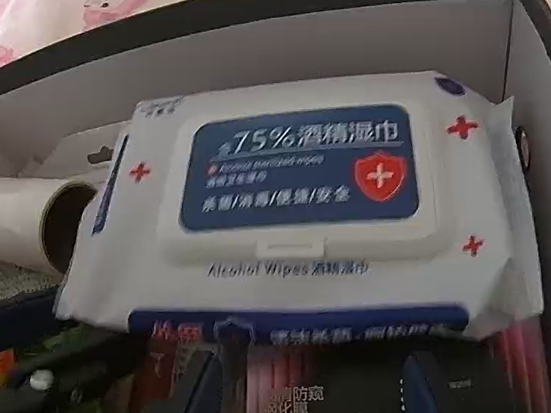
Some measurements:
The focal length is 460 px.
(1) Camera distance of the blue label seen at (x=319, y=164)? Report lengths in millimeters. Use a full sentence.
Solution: From the viewpoint of this photo, the blue label seen at (x=319, y=164) is 144 millimeters away.
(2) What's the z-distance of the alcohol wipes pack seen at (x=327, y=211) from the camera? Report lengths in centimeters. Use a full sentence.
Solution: The estimated depth of the alcohol wipes pack seen at (x=327, y=211) from the camera is 13.7 centimeters.
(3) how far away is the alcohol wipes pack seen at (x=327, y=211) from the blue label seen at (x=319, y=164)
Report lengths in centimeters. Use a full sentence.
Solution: The alcohol wipes pack seen at (x=327, y=211) lies at a distance from the blue label seen at (x=319, y=164) of about 1.7 centimeters.
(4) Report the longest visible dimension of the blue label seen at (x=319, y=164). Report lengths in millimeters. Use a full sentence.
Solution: Judging from the image, the blue label seen at (x=319, y=164) is about 76 millimeters long.
